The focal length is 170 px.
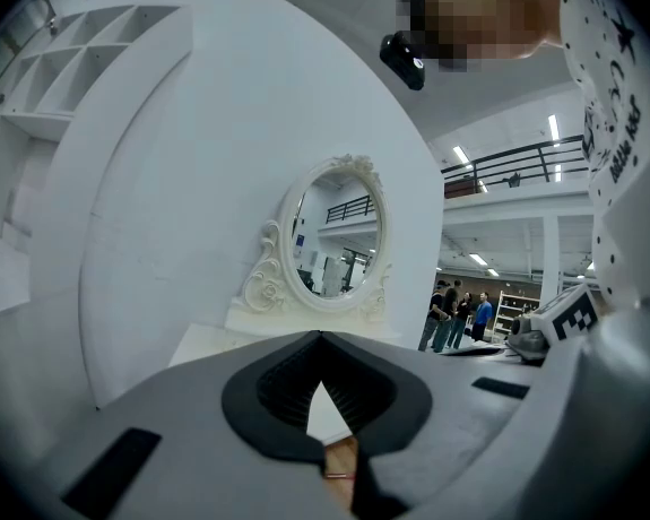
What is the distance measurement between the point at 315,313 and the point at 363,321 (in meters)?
0.267

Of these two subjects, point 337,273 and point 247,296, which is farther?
point 337,273

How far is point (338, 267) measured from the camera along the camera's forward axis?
0.754m

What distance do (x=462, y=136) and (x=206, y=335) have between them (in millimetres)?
5525

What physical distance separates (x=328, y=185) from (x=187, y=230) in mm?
574

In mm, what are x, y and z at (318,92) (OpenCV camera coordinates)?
(-29, -826, 622)

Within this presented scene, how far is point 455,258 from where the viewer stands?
460.8cm

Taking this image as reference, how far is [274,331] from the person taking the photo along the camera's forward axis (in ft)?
1.592

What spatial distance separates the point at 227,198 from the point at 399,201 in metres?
0.856

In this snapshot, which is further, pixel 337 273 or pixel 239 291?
pixel 337 273

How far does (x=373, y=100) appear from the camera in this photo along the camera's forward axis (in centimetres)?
77.6

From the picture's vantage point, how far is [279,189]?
23.74 inches

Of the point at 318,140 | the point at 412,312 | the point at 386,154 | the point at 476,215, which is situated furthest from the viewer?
the point at 476,215

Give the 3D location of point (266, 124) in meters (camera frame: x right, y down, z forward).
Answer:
(-0.235, -0.541, 0.548)

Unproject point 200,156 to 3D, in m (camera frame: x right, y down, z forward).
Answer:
(-0.444, -0.364, 0.463)

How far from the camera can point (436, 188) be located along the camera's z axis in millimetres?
1107

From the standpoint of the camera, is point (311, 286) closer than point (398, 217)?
Yes

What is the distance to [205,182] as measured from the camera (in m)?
0.485

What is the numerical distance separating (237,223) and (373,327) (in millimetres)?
754

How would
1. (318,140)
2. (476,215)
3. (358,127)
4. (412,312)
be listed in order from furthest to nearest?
(476,215), (412,312), (358,127), (318,140)

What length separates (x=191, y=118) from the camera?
418 mm

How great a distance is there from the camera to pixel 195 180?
468 millimetres

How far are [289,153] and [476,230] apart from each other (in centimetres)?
379.7
